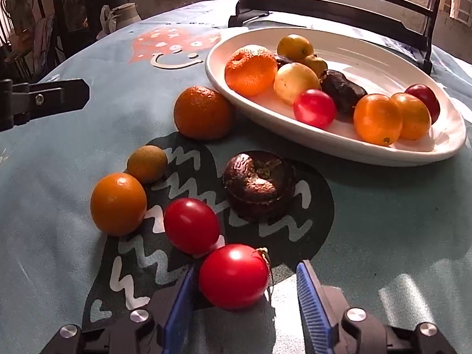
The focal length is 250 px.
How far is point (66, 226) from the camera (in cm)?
14.2
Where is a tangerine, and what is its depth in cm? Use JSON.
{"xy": [203, 113], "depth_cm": 16.1}
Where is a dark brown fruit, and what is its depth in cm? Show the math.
Location: (259, 184)
Endpoints: (258, 150), (258, 221)
Span in the image = 221 - 150 = 71 px
Physical span ~ 4.1 cm
Depth = focal length * physical span / span in the image = 250 * 4.1 / 71 = 14.4 cm
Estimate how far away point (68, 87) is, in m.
0.102
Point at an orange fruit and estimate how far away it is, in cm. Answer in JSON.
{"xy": [118, 203], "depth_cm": 12.3}
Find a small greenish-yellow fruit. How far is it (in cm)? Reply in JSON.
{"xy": [148, 164], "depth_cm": 15.1}
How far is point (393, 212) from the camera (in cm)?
14.4
